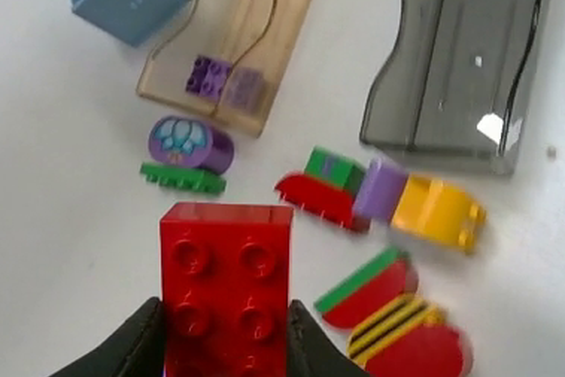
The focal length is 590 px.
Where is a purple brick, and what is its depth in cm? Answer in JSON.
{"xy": [385, 181], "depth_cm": 33.3}
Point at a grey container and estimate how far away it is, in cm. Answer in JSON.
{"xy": [447, 102], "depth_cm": 38.0}
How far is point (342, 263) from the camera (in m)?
0.41
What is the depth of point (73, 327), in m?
0.53
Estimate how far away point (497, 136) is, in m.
0.36
